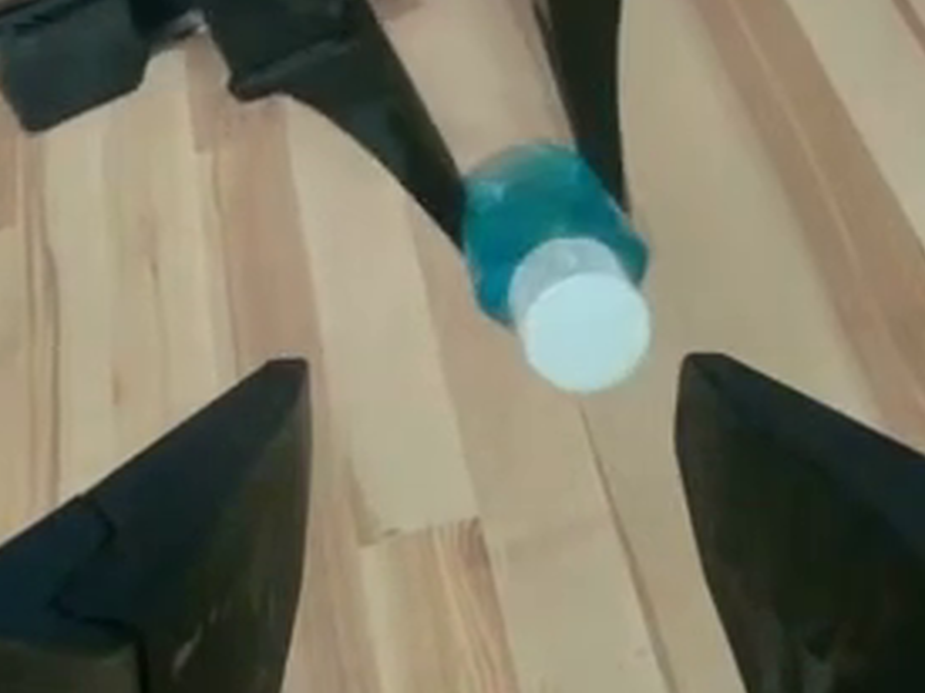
With the gripper opened to 1 centimetre, will the white cap at <583, 321> fit between the fingers?
Answer: Nope.
From this vantage point, how far off is the white cap at <583, 321>? Report lengths in cm. Round it. Don't use digits.
Answer: Nineteen centimetres.
